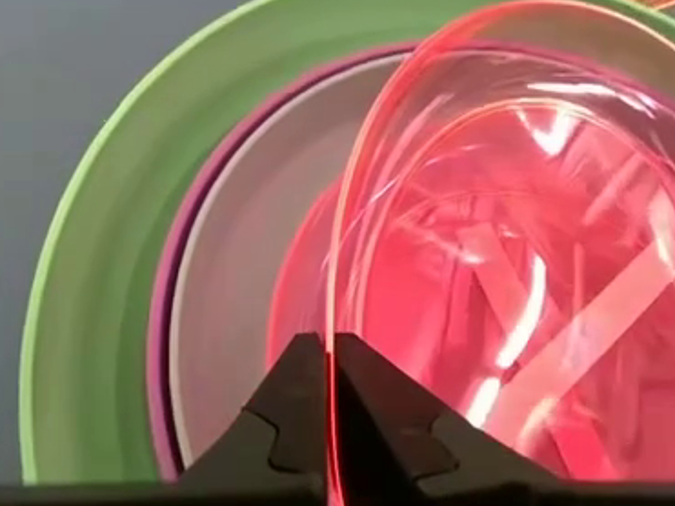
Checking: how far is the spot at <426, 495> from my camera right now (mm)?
roughly 57 mm
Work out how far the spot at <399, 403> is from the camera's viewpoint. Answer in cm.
roughly 8 cm
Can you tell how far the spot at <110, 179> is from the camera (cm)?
roughly 15 cm
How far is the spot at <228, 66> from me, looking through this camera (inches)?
roughly 7 in
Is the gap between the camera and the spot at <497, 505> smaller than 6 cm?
yes
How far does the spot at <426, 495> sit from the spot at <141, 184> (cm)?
roughly 13 cm
